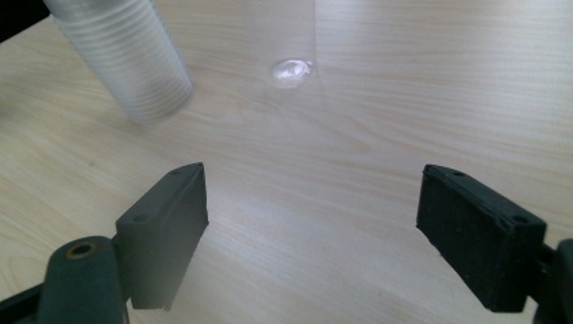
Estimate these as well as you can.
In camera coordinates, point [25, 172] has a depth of 250mm.
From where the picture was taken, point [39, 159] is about 257mm away.
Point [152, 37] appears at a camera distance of 222mm.
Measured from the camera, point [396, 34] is 278mm away.
